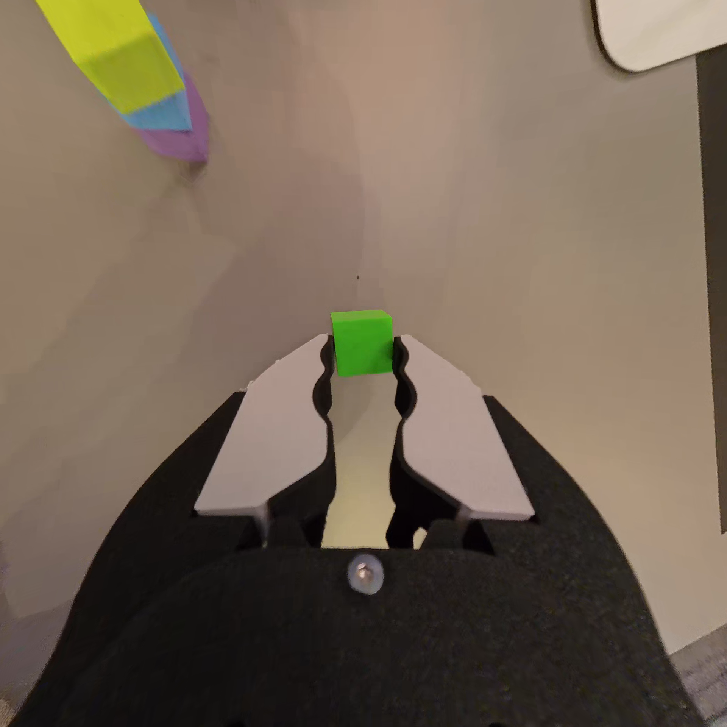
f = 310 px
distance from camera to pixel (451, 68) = 17.7 centimetres
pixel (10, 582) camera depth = 18.4 centimetres
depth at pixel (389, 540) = 22.8 centimetres
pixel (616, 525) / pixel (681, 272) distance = 21.5 centimetres
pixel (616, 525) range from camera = 26.7 centimetres
